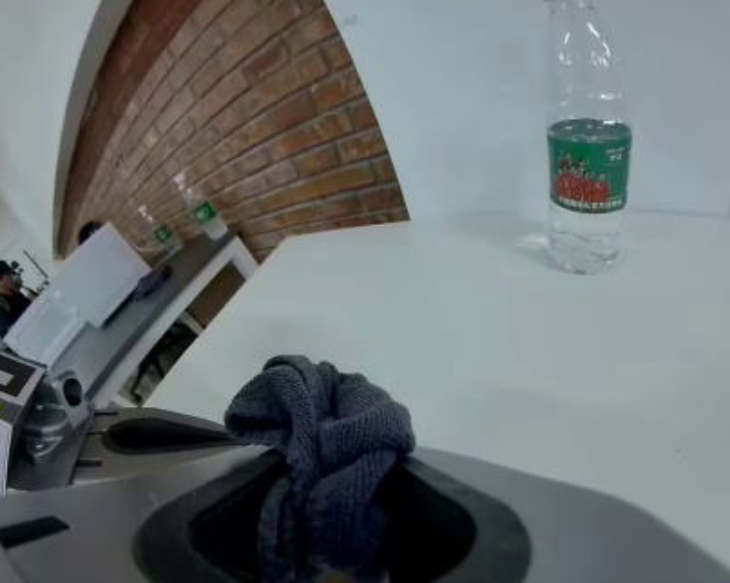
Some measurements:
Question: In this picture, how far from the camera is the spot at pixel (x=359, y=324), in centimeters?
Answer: 26 centimeters

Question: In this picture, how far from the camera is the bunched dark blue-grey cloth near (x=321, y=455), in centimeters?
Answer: 8 centimeters

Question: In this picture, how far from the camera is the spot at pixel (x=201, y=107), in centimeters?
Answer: 53 centimeters

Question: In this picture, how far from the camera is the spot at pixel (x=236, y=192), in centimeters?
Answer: 70 centimeters

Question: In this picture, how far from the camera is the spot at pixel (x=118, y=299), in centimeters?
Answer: 70 centimeters

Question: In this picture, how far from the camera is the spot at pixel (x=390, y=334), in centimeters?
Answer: 24 centimeters

